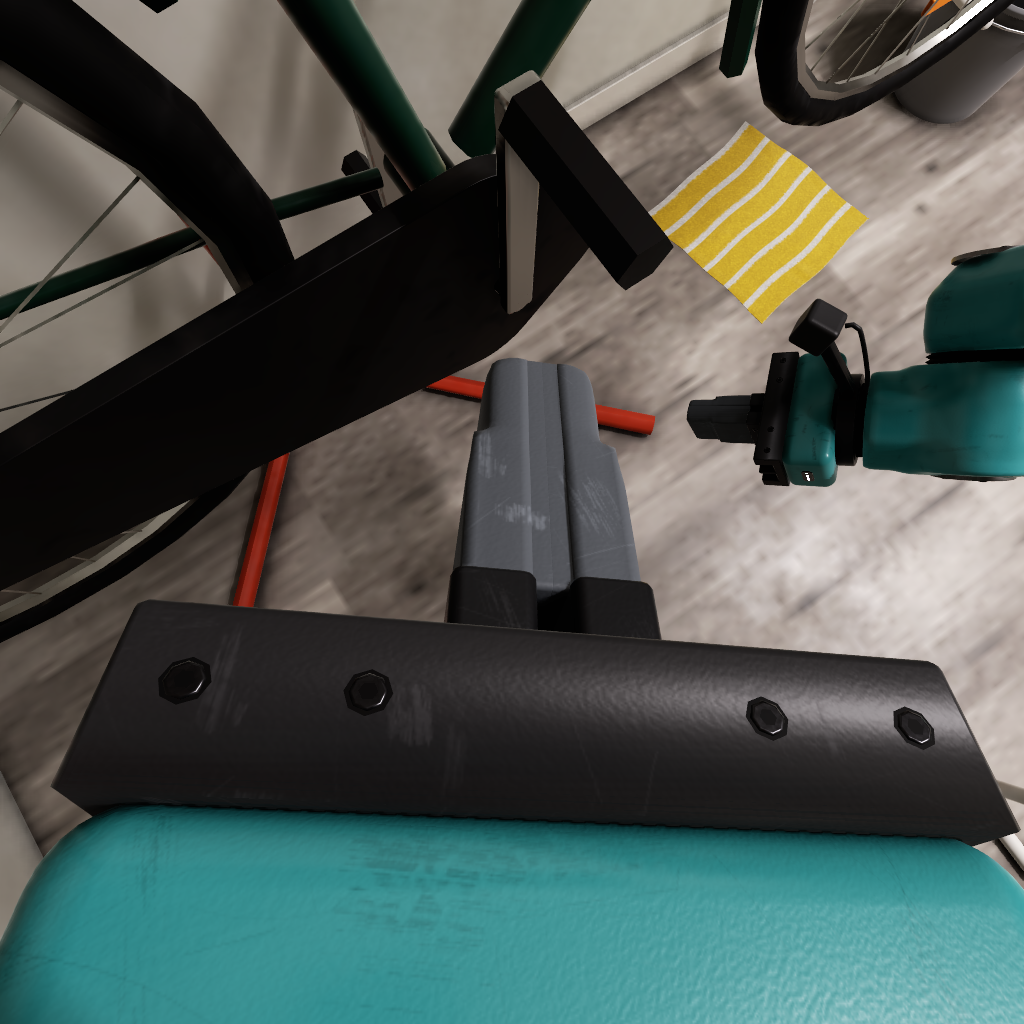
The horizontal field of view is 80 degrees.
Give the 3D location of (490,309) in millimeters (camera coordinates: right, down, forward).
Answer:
(-16, -155, 462)

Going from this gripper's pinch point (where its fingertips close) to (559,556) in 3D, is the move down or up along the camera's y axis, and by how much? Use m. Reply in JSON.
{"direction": "down", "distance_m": 0.023}

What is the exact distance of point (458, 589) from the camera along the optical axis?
0.255 ft

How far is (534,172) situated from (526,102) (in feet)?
0.088

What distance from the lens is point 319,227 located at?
1.001 meters

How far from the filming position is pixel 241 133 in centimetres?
78.2

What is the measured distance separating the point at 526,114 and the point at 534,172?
2.2cm

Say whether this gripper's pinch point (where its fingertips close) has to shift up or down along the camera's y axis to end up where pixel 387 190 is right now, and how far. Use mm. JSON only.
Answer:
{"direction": "up", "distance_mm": 281}

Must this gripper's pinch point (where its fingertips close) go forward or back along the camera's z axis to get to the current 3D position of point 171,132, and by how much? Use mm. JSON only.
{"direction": "forward", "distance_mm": 152}

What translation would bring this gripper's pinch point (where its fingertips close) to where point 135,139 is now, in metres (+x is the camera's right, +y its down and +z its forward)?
(-0.176, -0.154, 0.148)

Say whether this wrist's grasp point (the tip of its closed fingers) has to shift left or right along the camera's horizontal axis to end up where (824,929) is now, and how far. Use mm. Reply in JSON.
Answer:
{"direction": "right", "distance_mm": 25}

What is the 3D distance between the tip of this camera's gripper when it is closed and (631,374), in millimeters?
1001

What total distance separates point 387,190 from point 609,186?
384 millimetres

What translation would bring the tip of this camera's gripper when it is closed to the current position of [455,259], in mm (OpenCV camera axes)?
(-38, -140, 247)

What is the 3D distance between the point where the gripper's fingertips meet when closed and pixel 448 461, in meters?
0.932

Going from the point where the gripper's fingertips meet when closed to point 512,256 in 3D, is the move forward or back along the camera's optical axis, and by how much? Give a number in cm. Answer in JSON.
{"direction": "forward", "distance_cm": 23.7}

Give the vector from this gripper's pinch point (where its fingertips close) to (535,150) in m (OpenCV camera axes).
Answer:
(0.007, -0.138, 0.129)

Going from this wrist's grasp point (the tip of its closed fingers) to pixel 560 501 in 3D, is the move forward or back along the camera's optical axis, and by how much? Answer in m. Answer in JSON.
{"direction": "back", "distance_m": 0.037}

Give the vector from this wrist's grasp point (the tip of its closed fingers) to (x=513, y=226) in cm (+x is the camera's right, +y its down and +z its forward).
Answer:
(-0.2, -14.4, 21.0)

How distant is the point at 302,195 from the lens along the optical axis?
16.81 inches
